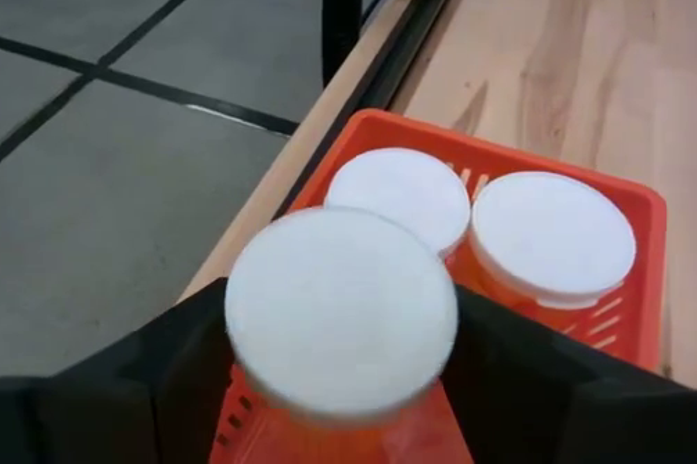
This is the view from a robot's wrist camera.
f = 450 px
Is the white cap at <395, 182> close enough for the gripper's fingertips, given they can travel 0.08m at most? True or false?
Answer:
true
For the white cap at <395, 182> to end up at the basket at <617, 326>, does it shift right or left?
Answer:
right
To get to the white cap at <395, 182>, what vertical direction in the photo does the basket at <617, 326> need to move in?
Answer:
up
